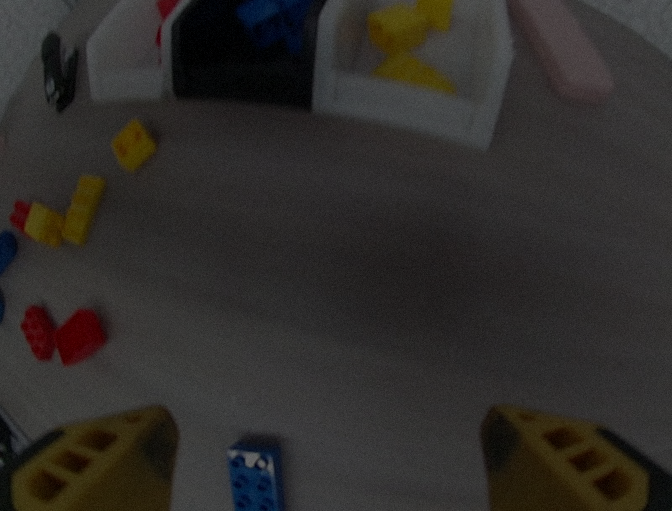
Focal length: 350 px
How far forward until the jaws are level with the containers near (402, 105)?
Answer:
Depth-wise, along the approach, the containers near (402, 105) lies in front of the fingers by 16.6cm.
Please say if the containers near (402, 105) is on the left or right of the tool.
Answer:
From the hand's current position, the containers near (402, 105) is to the right.
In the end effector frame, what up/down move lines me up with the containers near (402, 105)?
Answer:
According to the wrist camera, the containers near (402, 105) sits relative to the claw's center line at 7.8cm up.
